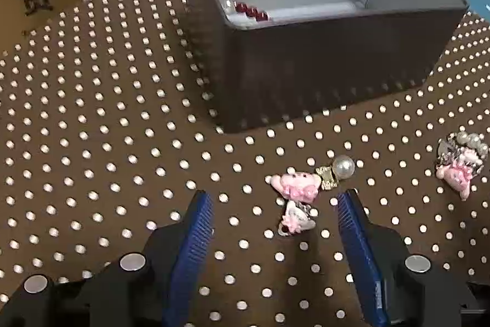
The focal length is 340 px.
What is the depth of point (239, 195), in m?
0.156
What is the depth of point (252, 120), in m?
0.174
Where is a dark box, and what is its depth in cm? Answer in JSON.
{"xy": [360, 23], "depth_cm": 14.4}
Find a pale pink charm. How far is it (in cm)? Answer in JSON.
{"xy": [302, 185], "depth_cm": 15.6}
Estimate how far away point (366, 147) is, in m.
0.184
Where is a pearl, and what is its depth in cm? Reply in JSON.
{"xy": [342, 165], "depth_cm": 16.4}
